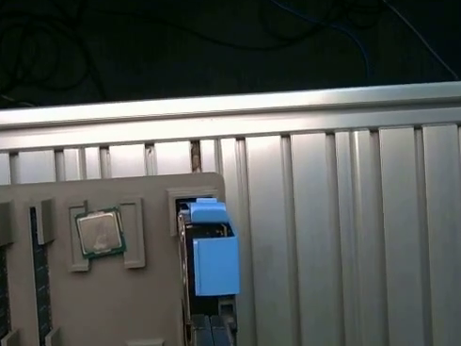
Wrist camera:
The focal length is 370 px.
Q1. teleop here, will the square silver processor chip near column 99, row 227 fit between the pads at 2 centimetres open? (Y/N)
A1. N

